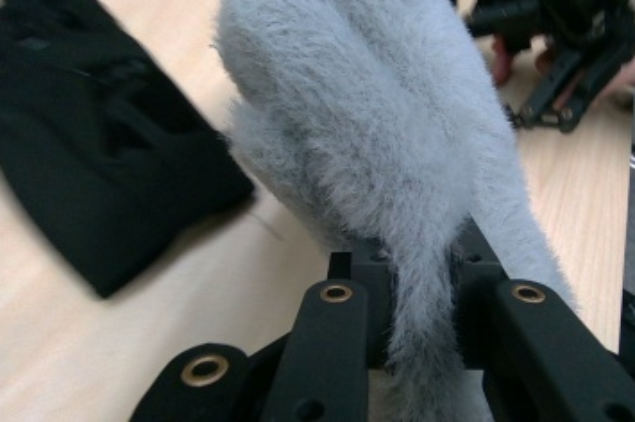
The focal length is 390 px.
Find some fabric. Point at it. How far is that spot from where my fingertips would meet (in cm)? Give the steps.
Where the fingertips would meet: pixel (407, 233), depth ~ 11.4 cm
Fabric: pixel (117, 165), depth ~ 19.4 cm
Ahead = object depth - fingertip depth = 19.4 - 11.4 = 8.0 cm
Right of the fingertips ~ -13.9 cm
Down from the fingertips ~ -2.9 cm
Distance = sqrt(ahead**2 + right**2 + down**2) = sqrt(8.0**2 + (-13.9)**2 + (-2.9)**2) = 16.3 cm
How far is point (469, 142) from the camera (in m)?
0.104
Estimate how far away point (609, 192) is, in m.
0.288
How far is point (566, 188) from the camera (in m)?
0.280
